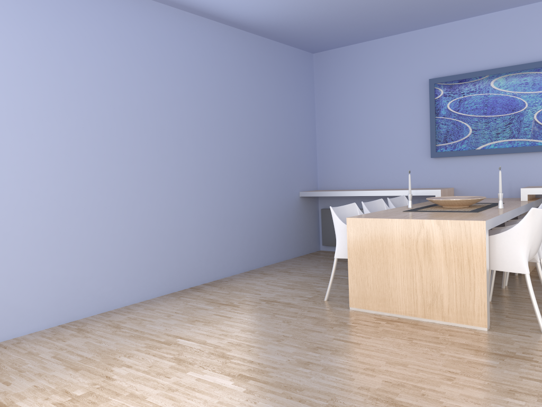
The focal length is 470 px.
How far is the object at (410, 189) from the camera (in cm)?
429.6
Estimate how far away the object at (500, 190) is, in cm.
383.0
